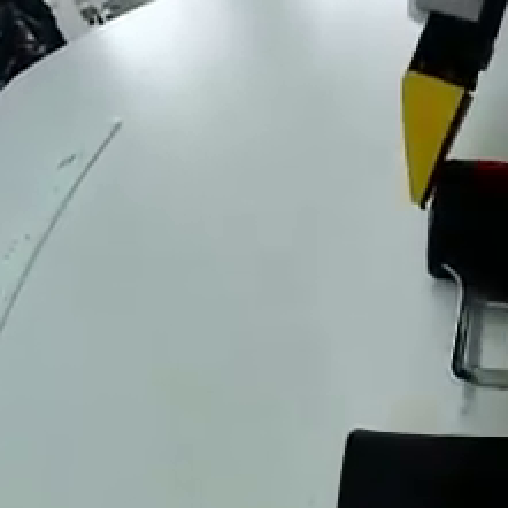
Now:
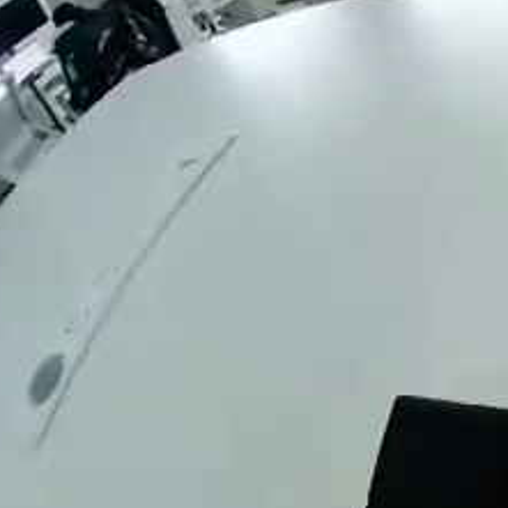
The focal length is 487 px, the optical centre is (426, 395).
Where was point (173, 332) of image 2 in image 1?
[61, 366]
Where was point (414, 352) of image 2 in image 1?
[349, 361]
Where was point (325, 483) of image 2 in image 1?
out of view
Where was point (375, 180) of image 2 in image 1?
[277, 156]
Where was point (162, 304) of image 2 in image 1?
[46, 333]
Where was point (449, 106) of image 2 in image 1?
[355, 68]
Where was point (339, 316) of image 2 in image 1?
[249, 324]
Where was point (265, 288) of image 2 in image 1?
[159, 299]
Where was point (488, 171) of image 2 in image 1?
hidden
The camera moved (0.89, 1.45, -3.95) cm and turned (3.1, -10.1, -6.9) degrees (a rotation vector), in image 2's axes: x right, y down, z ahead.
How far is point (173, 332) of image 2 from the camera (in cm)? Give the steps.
In image 1: (61, 366)
Lens distortion: too large to triangulate
Estimated depth ~ 24.9 cm
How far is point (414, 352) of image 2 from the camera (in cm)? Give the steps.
In image 1: (349, 361)
Lens distortion: small
With the camera's turn undone = (349, 361) rotated by (-3.1, 10.1, 6.9) degrees = (438, 384)
Shift in y = 384 - 352 = 32 px
Pixels from centre = 384 - 395 = -11 px
Depth = (focal length * move down - pixels from centre * move ahead) / shift = (487 * 1.45 - (-11) * (-3.95)) / 32 = (706.15 - 43.45) / 32 = 662.7 / 32 = 20.7 cm
